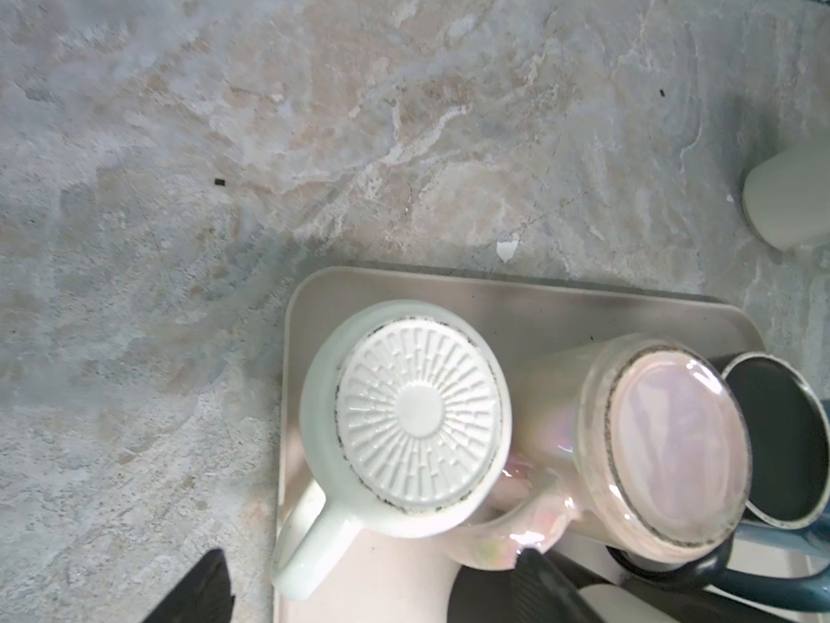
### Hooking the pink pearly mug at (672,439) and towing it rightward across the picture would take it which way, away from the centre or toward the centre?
away from the centre

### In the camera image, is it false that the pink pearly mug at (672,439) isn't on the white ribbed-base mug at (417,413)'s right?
yes

